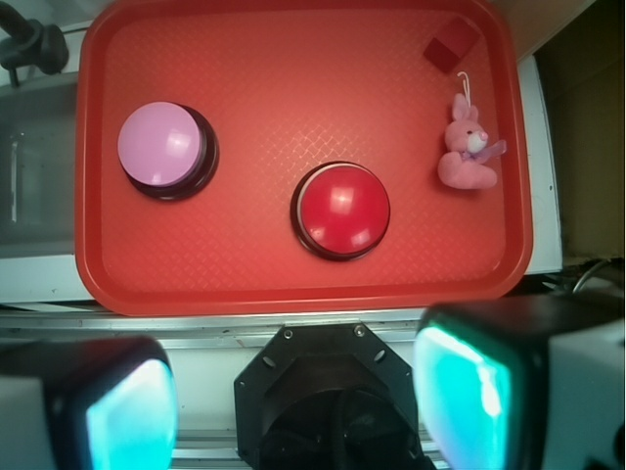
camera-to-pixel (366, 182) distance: 270 mm
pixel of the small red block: (450, 44)
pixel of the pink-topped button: (160, 147)
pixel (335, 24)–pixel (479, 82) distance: 152 mm
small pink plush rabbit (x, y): (468, 147)
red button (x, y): (342, 209)
